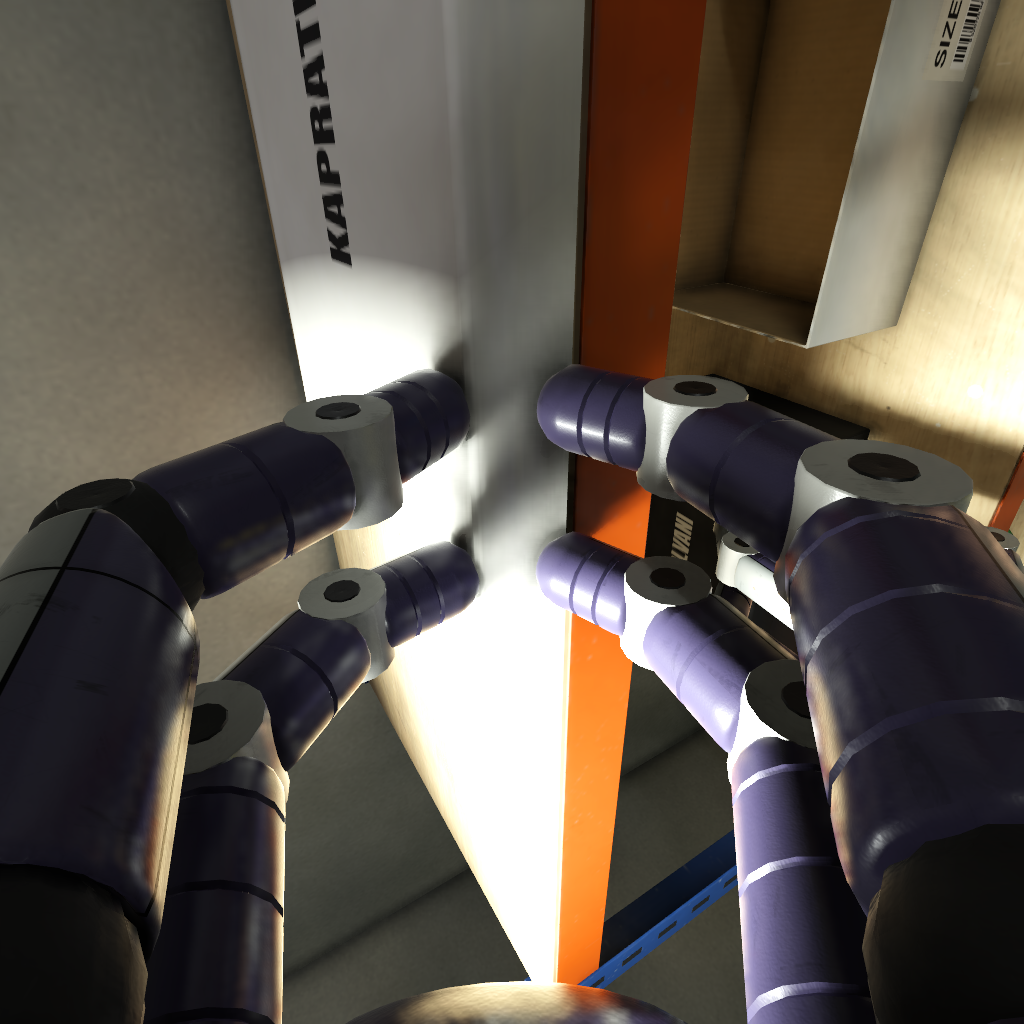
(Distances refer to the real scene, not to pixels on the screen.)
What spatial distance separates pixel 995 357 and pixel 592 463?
1.375 feet

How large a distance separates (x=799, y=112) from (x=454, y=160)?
0.54 metres

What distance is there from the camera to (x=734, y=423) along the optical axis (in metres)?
0.14

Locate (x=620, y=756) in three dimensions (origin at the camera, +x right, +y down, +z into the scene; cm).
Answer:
(6.0, 13.6, 34.5)

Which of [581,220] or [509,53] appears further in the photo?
[581,220]

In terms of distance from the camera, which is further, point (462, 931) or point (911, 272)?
point (462, 931)

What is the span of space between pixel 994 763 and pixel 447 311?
0.15 meters

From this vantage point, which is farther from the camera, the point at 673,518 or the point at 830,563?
the point at 673,518

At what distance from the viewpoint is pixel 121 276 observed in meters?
0.50

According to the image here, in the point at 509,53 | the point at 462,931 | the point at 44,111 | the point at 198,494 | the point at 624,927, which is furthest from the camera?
the point at 462,931

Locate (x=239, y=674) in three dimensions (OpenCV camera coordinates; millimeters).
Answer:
(-68, 41, 155)

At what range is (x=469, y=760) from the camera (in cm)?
46.8

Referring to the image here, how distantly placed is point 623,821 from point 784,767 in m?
1.27

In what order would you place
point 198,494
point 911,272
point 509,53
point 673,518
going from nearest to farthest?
point 198,494 < point 509,53 < point 911,272 < point 673,518

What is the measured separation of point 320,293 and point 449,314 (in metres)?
0.13

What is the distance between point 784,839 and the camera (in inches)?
4.52

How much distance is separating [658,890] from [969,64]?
0.68 m

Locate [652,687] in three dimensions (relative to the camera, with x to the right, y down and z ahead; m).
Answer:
(0.281, 0.350, 1.237)

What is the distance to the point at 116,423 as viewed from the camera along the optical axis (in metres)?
0.55

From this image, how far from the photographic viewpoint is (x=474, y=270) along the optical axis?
0.523 feet

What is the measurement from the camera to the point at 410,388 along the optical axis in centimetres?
16.5

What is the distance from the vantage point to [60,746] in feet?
0.21

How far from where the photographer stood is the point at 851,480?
0.11 meters
